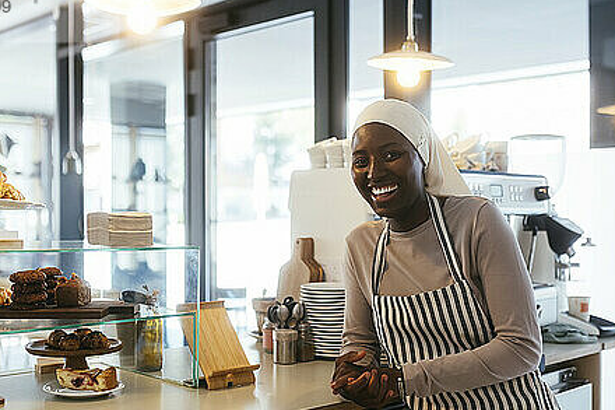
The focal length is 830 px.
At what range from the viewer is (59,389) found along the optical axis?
6.31 ft

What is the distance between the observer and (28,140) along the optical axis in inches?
182

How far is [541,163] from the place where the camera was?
10.3 ft

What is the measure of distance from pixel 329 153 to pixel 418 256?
92 cm

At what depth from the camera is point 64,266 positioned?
1882 mm

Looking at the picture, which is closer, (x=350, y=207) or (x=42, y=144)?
(x=350, y=207)

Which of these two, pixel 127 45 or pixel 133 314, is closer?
pixel 133 314

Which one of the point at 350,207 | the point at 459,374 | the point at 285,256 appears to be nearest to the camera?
the point at 459,374

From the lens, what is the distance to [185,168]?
466cm

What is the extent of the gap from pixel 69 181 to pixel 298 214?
2.33m

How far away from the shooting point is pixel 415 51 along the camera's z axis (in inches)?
103

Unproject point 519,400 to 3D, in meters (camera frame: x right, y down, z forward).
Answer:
(0.47, 0.44, 1.83)

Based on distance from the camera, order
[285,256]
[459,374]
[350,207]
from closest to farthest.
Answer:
[459,374] → [350,207] → [285,256]

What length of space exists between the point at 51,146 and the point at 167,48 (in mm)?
864

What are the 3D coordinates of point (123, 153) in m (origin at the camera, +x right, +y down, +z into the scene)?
(-1.08, -0.30, 4.87)

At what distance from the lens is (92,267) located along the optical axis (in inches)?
76.5

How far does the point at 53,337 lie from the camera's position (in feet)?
6.56

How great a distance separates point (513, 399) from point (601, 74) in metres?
1.60

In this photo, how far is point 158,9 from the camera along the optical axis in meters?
2.28

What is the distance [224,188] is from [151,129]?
0.66 meters

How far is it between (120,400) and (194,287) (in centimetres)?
32

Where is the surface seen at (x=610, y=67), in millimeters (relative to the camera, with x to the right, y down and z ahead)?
(1097, -497, 2978)

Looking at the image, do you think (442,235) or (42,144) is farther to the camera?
(42,144)
